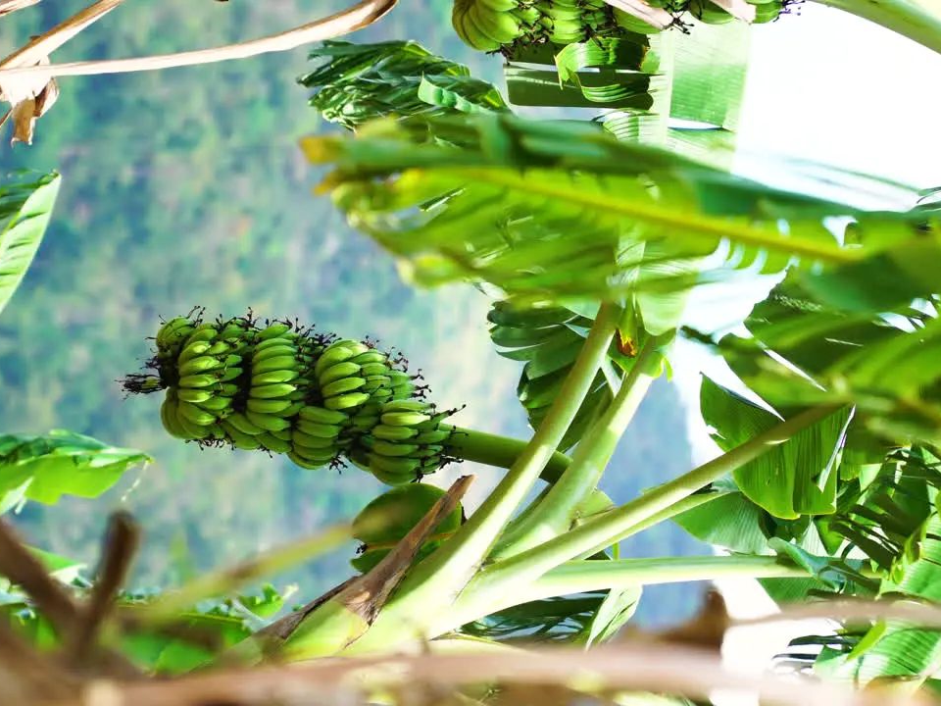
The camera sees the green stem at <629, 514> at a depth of 2.01 metres.
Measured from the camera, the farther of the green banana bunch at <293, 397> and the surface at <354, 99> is the surface at <354, 99>.
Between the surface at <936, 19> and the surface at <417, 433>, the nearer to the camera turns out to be the surface at <936, 19>.
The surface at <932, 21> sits 1.86 metres from the camera.
